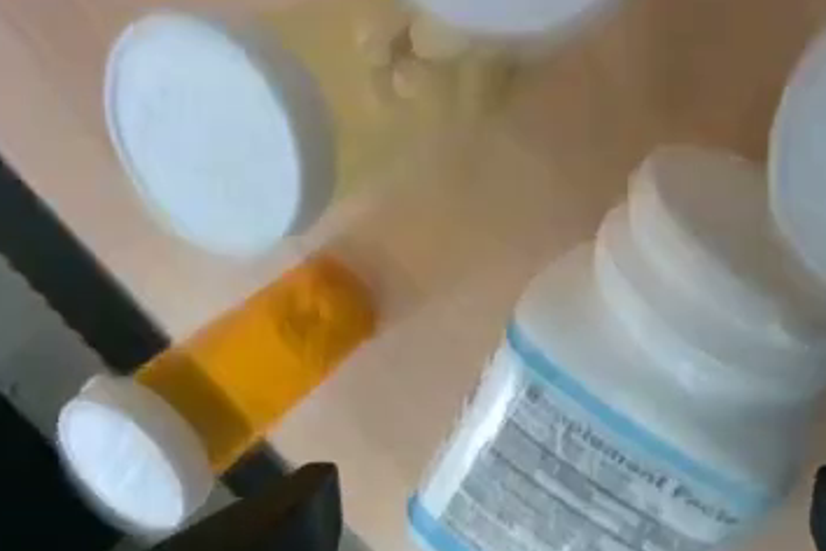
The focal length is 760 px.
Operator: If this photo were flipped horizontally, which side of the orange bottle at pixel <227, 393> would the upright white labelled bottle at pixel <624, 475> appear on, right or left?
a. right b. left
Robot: b
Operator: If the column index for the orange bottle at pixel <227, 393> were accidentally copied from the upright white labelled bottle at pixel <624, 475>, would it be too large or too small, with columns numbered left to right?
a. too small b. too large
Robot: b
